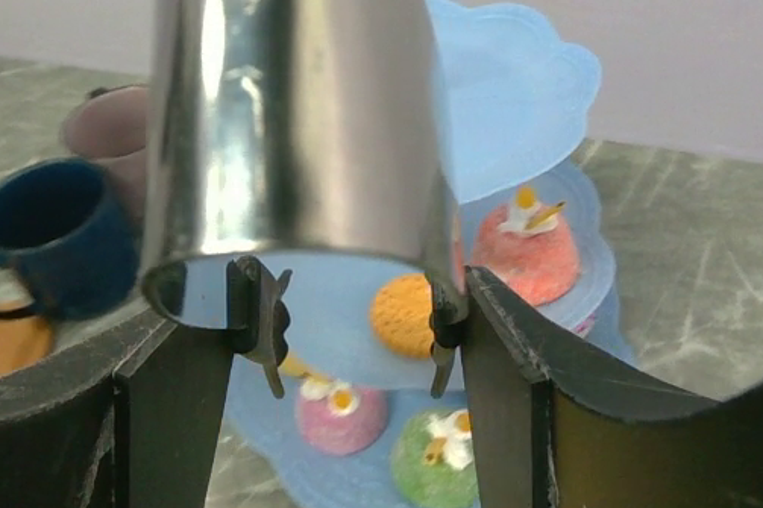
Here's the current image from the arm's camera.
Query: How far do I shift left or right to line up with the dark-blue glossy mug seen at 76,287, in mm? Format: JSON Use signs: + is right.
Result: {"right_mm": -200}
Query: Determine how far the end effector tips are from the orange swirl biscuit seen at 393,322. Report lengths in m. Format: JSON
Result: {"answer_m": 0.178}
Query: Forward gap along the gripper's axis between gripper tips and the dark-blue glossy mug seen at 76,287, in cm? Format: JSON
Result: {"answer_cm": 16.0}
